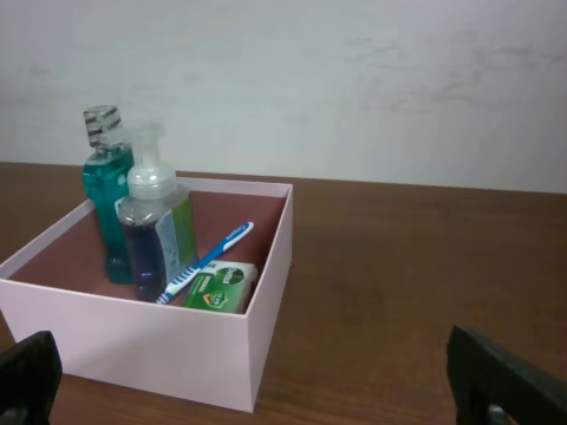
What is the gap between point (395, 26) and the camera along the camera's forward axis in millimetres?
532

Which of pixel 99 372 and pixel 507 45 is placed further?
pixel 507 45

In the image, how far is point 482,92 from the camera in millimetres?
550

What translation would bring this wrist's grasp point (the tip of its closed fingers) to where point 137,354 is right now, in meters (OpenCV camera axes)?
(-0.092, 0.065, 0.164)

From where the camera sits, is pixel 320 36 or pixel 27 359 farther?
pixel 320 36

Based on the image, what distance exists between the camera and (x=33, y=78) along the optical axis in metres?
0.643

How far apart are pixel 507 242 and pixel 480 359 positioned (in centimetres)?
44.3

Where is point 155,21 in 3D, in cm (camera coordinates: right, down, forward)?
(-19.9, -29.6, 57.3)

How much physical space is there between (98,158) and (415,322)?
321 millimetres

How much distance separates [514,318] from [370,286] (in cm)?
12.4

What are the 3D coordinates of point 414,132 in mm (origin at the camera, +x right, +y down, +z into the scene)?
(192, -119, 592)

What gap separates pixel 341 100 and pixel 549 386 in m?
0.557

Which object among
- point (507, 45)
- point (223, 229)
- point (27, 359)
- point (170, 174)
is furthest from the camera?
point (507, 45)

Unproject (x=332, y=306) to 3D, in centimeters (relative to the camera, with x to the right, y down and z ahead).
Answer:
(4.5, 8.8, 36.6)

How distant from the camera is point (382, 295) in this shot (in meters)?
0.381

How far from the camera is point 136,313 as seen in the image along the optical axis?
23.7 centimetres

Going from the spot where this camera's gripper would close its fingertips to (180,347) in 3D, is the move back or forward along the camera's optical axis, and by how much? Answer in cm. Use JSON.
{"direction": "forward", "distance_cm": 15.1}

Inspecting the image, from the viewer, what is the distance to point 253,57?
578mm

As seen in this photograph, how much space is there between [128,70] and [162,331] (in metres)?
0.520

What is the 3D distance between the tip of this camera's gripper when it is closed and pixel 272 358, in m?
0.232

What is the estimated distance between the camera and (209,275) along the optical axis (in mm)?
361

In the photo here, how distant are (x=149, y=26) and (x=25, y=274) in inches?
17.70

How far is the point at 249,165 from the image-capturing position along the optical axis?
662 millimetres

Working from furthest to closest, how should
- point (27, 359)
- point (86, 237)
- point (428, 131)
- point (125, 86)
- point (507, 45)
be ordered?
1. point (125, 86)
2. point (428, 131)
3. point (507, 45)
4. point (86, 237)
5. point (27, 359)

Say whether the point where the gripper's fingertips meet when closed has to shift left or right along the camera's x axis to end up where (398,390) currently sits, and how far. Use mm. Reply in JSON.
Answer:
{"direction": "right", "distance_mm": 93}

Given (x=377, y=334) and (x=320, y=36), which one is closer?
(x=377, y=334)

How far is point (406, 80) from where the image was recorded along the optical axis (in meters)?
0.561
